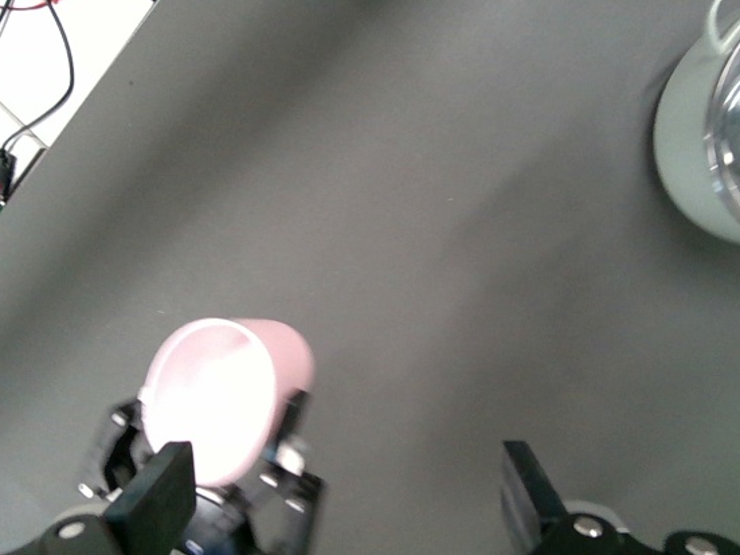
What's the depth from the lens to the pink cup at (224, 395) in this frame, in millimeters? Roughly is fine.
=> Estimated at 348 millimeters.
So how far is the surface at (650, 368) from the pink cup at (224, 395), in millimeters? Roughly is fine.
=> Best guess: 509 millimeters.
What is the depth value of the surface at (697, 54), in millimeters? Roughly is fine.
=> It's roughly 481 millimeters from the lens.
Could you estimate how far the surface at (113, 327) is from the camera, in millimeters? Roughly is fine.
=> Its depth is about 698 millimeters.
